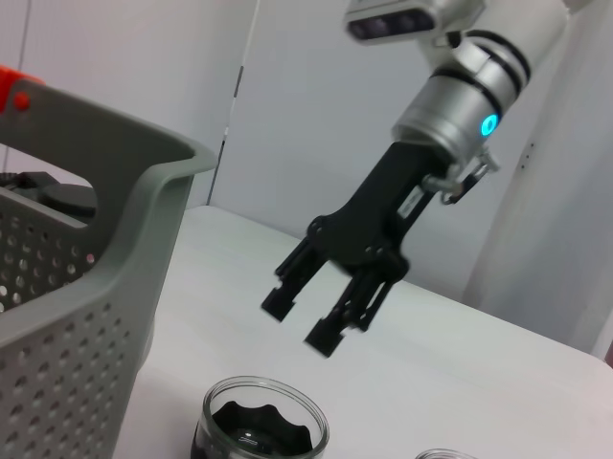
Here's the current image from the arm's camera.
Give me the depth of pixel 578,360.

From where the picture was taken, pixel 578,360 is about 69 cm away.

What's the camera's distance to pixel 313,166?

Pixel 313,166 sits 80 cm from the camera.

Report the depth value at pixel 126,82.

Along the camera's viewing axis, pixel 126,82 is 58 cm out.

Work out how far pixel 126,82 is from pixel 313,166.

The vector from pixel 126,82 to pixel 313,166 has a length of 30 cm.

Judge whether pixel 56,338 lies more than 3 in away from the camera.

Yes.

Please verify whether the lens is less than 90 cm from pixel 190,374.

Yes.

